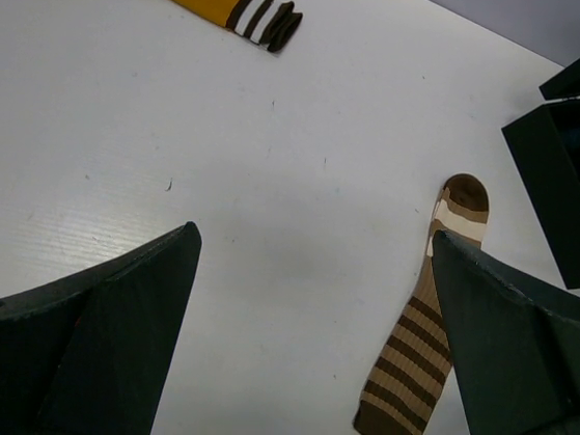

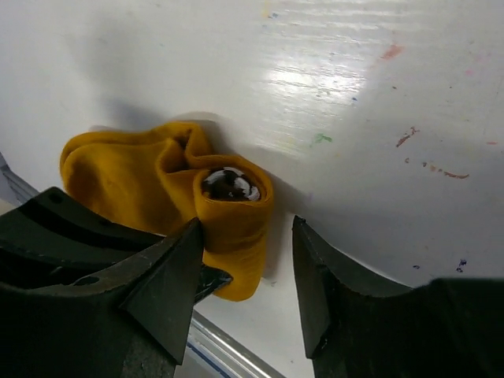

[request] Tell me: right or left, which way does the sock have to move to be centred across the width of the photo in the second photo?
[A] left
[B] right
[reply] B
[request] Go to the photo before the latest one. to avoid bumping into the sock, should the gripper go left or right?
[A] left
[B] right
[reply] A
